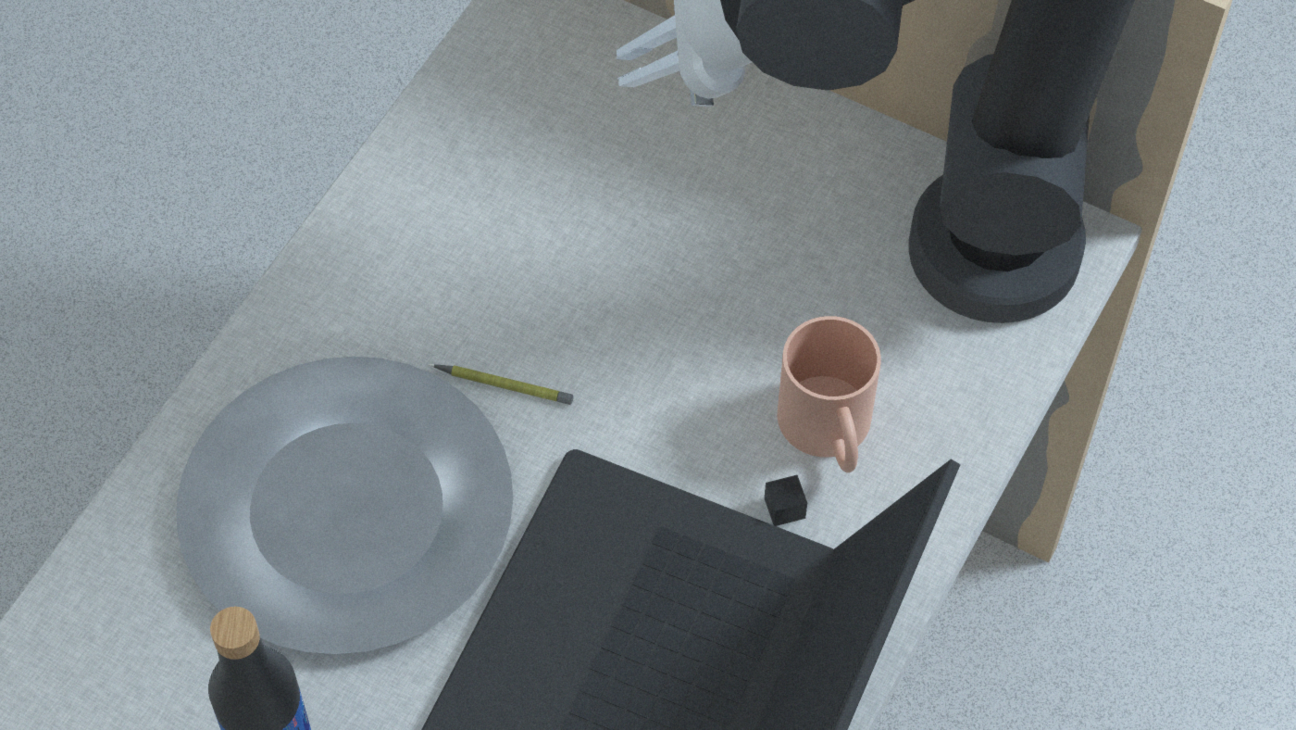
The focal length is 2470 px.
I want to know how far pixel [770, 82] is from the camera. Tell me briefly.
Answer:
Estimated at 2.13 m.
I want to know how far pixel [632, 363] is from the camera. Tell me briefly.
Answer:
Estimated at 1.98 m.
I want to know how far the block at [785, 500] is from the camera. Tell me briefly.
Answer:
Estimated at 1.89 m.
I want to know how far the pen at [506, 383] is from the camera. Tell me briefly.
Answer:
Estimated at 1.96 m.
